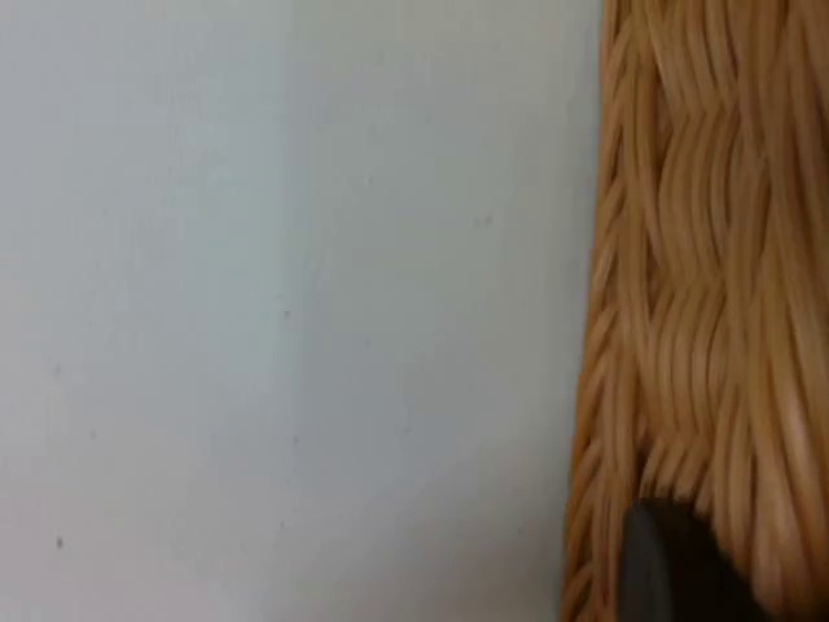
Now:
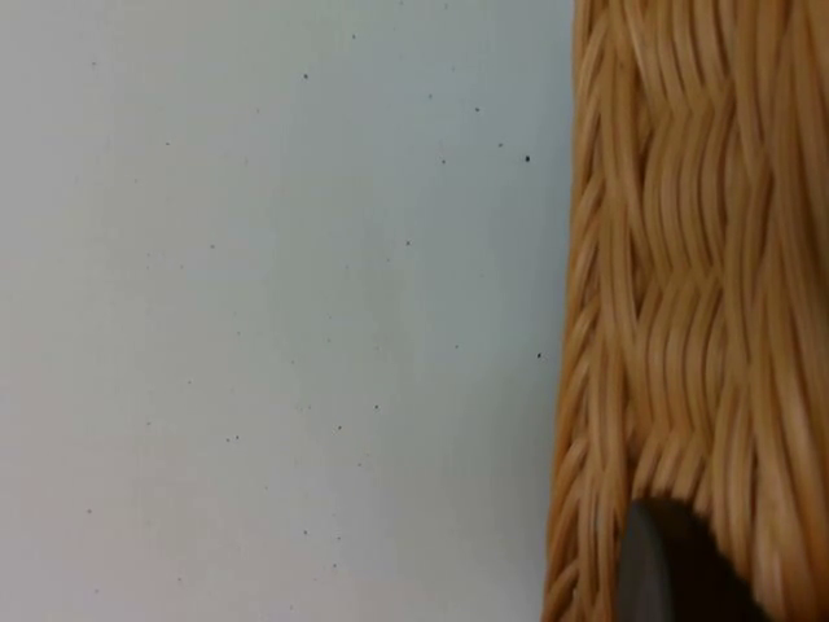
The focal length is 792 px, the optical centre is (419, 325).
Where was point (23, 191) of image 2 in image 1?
out of view
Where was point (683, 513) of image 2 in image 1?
on the gripper
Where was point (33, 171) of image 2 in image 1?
out of view
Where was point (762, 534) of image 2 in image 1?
on the gripper
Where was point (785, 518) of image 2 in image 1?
on the gripper
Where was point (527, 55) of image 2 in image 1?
out of view
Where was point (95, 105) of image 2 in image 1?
out of view
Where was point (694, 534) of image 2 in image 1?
on the gripper
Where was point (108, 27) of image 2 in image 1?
out of view
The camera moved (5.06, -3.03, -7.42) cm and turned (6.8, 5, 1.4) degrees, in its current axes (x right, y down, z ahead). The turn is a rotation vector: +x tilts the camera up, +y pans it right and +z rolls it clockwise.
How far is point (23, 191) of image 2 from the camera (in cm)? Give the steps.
In image 1: out of view, so can't triangulate
Depth by eye ~ 20.0 cm
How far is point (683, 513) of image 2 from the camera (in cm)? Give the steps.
In image 1: it moves with the camera, so can't triangulate
Depth by eye ~ 11.0 cm
